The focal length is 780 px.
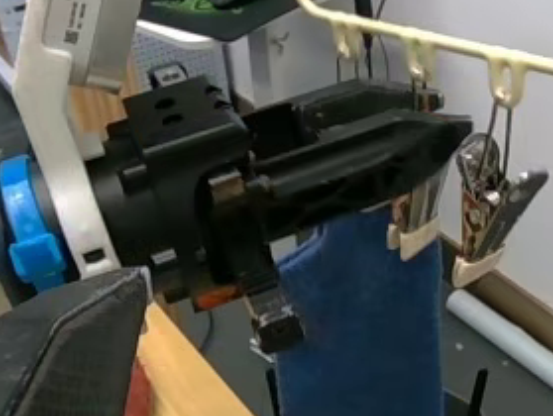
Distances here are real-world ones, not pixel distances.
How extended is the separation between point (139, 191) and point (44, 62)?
39mm

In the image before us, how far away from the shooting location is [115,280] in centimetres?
10.1

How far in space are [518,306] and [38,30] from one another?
125.0cm

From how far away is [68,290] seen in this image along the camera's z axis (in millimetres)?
97

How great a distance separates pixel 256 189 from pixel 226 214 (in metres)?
0.010

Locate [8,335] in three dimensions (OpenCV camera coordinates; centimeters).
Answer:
(-2.7, 1.3, 8.2)

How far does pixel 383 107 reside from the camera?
23.6cm

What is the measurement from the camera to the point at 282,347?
0.721 feet

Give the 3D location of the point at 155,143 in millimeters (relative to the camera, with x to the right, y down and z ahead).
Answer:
(-30, -16, 199)

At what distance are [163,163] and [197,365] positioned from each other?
298mm

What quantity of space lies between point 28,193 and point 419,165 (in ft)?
0.343

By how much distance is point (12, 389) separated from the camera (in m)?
0.071

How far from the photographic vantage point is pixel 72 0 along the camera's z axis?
0.183 m

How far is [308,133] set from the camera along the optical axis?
9.31 inches

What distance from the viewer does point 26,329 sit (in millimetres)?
82

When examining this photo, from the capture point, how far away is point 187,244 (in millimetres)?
207

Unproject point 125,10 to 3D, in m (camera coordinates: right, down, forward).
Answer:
(-0.035, -0.047, 0.189)
